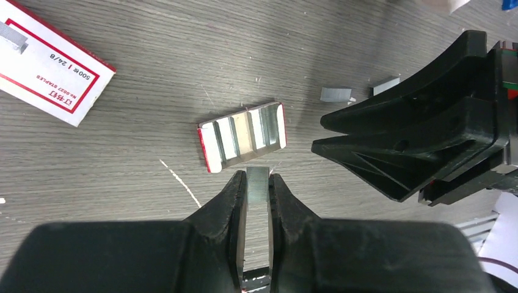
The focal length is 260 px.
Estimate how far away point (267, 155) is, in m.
0.236
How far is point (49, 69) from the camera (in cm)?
13.6
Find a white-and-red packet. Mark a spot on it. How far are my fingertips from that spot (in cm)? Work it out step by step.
Where the fingertips would meet: pixel (254, 179), depth ≈ 14.9 cm
White-and-red packet: pixel (56, 76), depth ≈ 13.8 cm
Ahead = object depth - fingertip depth = 13.8 - 14.9 = -1.1 cm
Right of the fingertips ≈ -10.4 cm
Down from the fingertips ≈ -5.6 cm
Distance = √(ahead² + right² + down²) = √((-1.1)² + (-10.4)² + (-5.6)²) = 11.9 cm
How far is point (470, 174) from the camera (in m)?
0.148
